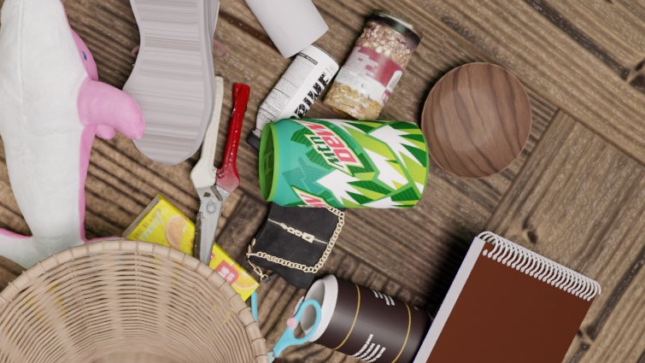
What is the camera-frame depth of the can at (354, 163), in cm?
73.7
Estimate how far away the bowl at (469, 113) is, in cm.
81.0
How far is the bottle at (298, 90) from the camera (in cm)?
77.6
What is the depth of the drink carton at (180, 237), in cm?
78.3
